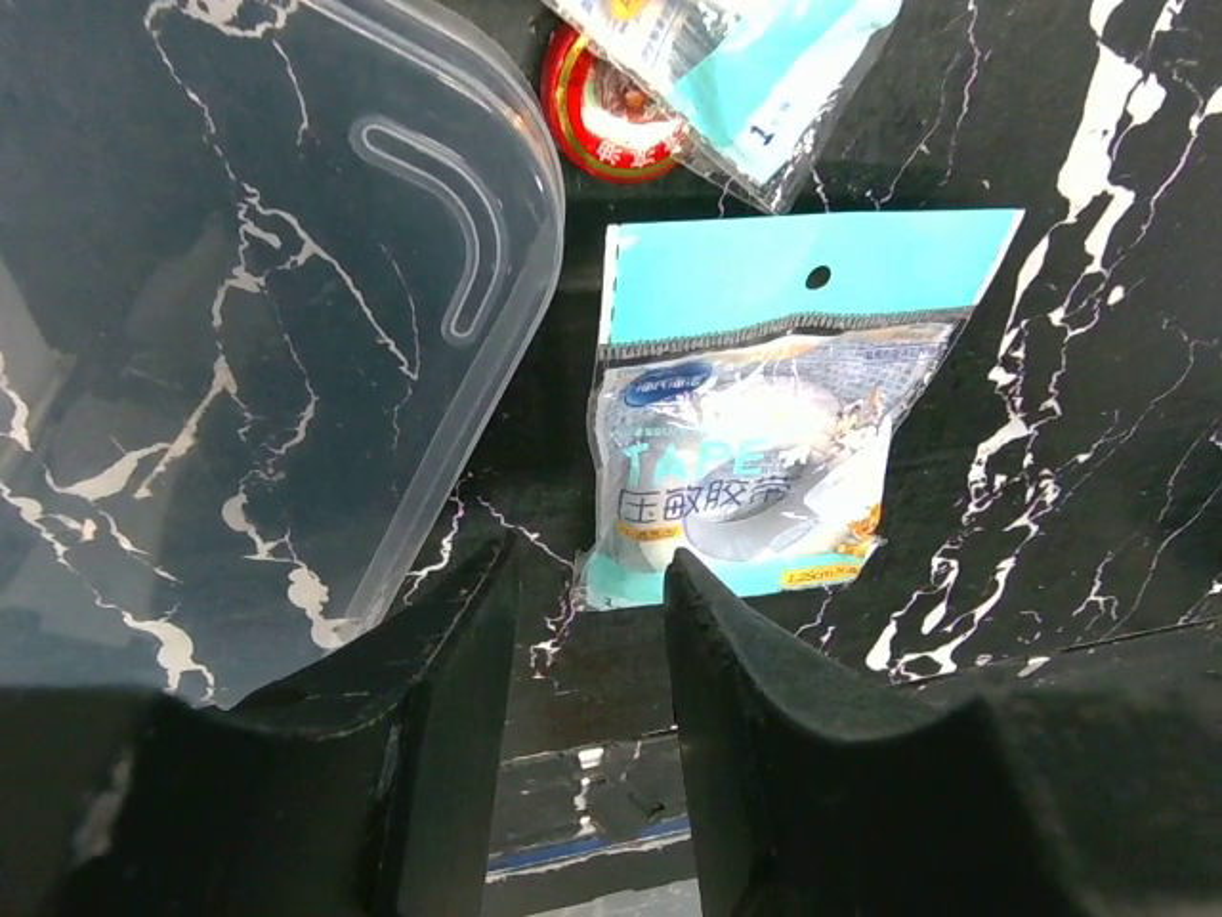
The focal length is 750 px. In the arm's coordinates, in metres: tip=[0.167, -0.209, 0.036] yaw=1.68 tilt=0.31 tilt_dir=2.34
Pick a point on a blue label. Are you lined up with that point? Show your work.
Blue label: pixel (655, 386)
Where the gripper would land: (566, 492)
Offset right in the picture ≈ 0.013 m
Offset up in the picture ≈ 0.037 m
Picture right, in the arm's axes = (cos(yaw), sin(yaw)) = (cos(1.68), sin(1.68)) = (-0.109, 0.994)
Picture up, in the arm's axes = (-sin(yaw), cos(yaw)) = (-0.994, -0.109)
Move = offset right × picture right + offset up × picture up = 0.013 × (-0.109, 0.994) + 0.037 × (-0.994, -0.109) = (-0.038, 0.009) m
New position = tip + move = (0.167, -0.209) + (-0.038, 0.009) = (0.129, -0.200) m
Distance to move = √((-0.038)² + 0.009²) = 0.039 m
Lined up (within 0.02 m)? 0.039 ≥ 0.02, so no
